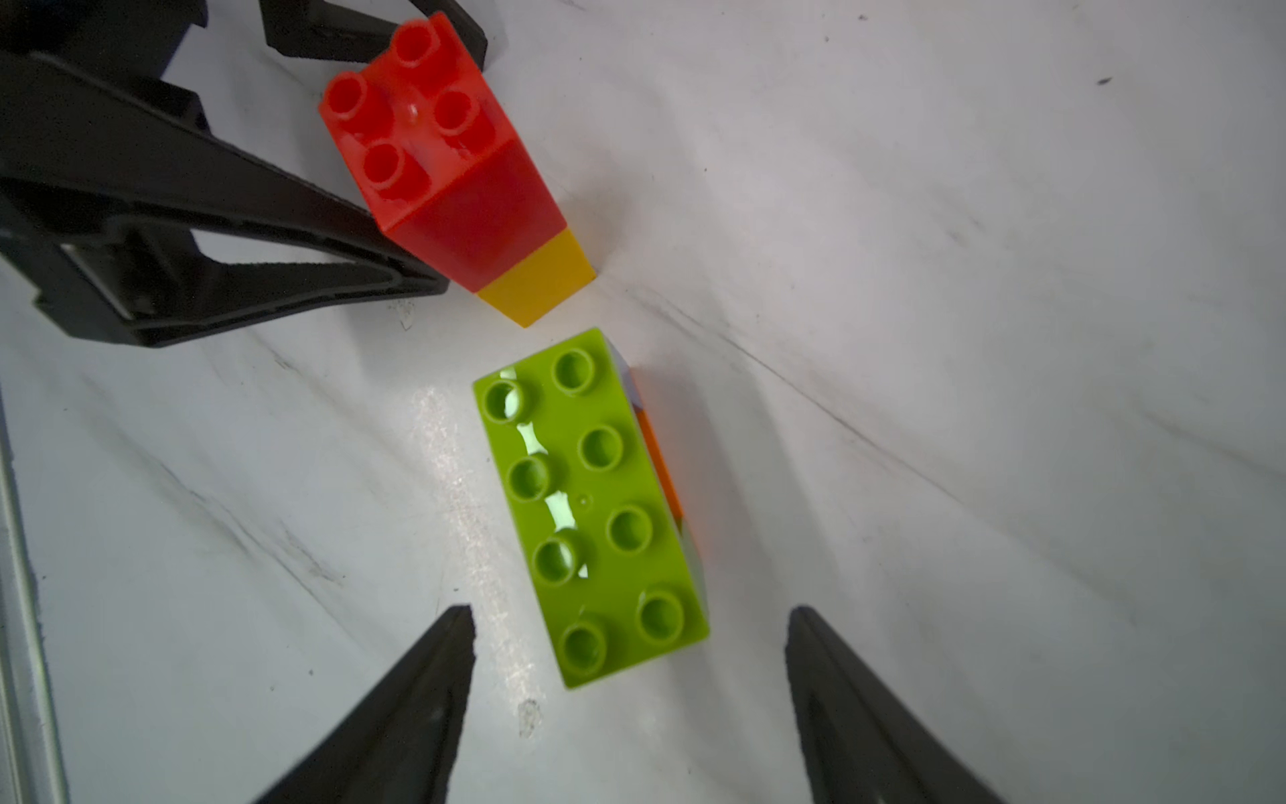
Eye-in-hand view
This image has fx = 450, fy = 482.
Of the green lego brick at pixel column 605, row 543 and the yellow brick at pixel column 556, row 269, the one in front from the camera's view is the green lego brick.
The true width of the green lego brick at pixel column 605, row 543 is 3 cm.
The real-world distance between the yellow brick at pixel column 556, row 269 and the green lego brick at pixel column 605, row 543 is approximately 8 cm.
